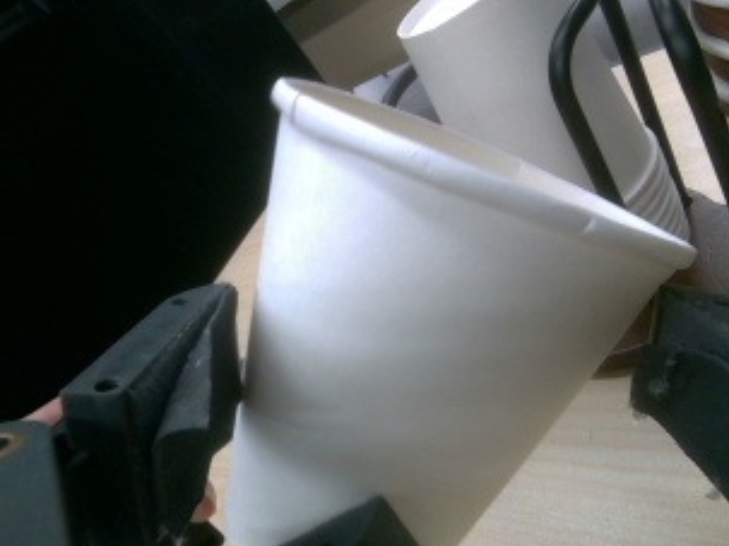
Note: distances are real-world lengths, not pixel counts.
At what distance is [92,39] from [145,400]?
4.514 feet

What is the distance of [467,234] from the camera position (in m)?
0.07

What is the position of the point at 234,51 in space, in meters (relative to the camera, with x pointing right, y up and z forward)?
(-0.322, 0.553, 1.323)

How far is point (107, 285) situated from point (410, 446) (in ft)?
3.92

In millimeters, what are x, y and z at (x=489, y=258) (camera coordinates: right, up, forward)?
(16, 2, 67)

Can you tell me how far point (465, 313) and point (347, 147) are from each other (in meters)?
0.03

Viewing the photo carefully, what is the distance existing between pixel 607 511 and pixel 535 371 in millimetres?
137

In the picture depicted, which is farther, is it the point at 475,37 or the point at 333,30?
the point at 333,30

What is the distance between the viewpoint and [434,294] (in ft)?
0.23

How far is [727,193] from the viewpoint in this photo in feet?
0.48

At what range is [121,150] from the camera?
47.47 inches

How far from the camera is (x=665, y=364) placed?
87 mm

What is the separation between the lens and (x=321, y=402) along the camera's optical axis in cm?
8.3

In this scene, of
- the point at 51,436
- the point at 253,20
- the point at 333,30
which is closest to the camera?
the point at 51,436

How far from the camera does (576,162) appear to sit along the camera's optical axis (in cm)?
18.0

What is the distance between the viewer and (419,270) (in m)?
0.07

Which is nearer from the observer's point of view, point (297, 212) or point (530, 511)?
point (297, 212)

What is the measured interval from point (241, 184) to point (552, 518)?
4.265 ft

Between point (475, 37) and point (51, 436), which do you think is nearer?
point (51, 436)

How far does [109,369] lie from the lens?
7.0 cm

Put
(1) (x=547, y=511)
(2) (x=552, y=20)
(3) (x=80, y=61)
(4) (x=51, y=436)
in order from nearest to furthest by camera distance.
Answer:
(4) (x=51, y=436) → (2) (x=552, y=20) → (1) (x=547, y=511) → (3) (x=80, y=61)

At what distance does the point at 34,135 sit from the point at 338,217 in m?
1.25

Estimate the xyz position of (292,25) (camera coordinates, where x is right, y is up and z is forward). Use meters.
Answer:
(-0.237, 0.823, 1.748)
